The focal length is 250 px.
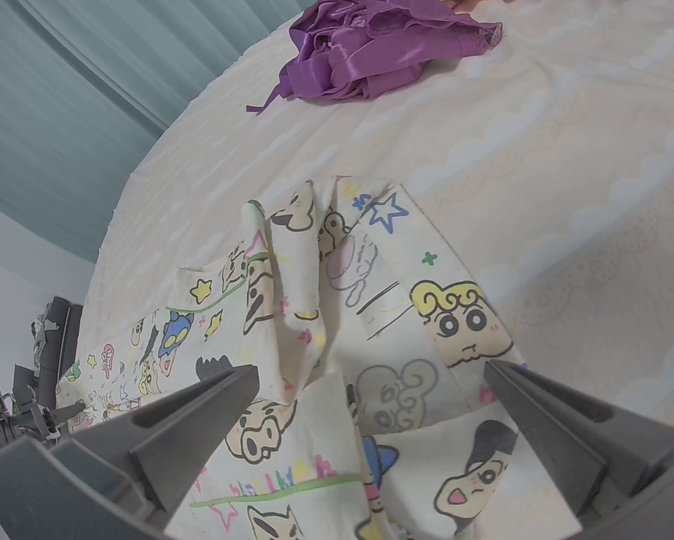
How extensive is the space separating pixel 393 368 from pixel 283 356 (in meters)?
0.054

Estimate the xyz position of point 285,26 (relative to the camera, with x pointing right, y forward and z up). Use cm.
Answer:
(-21.8, 65.3, 87.0)

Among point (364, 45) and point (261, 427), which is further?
point (364, 45)

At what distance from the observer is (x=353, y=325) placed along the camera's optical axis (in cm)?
13.3

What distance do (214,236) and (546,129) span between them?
291mm

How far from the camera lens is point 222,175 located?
0.297 metres

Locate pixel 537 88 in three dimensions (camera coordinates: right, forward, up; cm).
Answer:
(13.3, 10.7, 12.0)

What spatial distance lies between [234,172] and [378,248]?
0.227 meters

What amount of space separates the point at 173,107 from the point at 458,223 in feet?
5.504

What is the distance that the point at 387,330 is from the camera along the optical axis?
0.122 metres

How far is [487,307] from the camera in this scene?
9.8 centimetres

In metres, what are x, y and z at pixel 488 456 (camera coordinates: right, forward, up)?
(0.057, 0.076, -0.076)

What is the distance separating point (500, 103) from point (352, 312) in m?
0.166

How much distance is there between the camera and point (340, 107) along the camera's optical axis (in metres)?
0.210

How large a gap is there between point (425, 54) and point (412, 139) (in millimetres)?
82

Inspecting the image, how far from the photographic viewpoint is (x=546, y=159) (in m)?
0.098

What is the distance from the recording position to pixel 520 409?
0.062 metres

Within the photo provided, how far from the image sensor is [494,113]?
122 mm

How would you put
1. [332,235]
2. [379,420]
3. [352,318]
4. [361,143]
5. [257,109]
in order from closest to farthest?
[379,420]
[352,318]
[332,235]
[361,143]
[257,109]

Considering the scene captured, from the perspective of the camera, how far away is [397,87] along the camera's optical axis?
177 millimetres

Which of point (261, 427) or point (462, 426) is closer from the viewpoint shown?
point (462, 426)

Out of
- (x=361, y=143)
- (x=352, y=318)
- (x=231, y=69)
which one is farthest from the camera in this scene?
(x=231, y=69)

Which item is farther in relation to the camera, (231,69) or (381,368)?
(231,69)
